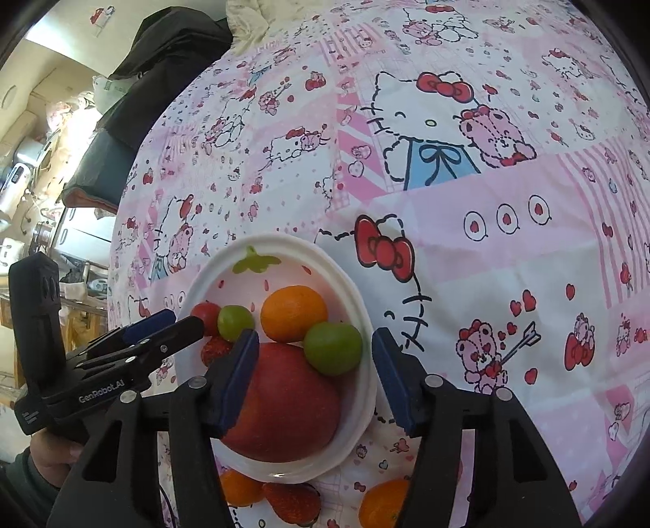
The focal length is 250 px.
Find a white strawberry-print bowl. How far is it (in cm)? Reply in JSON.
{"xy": [357, 308], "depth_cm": 14.3}
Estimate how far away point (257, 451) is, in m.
0.11
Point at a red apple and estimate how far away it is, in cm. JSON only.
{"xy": [284, 405], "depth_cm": 11.4}
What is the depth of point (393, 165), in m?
0.15
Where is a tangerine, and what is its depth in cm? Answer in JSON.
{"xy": [294, 312], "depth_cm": 14.9}
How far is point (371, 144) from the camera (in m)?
0.16
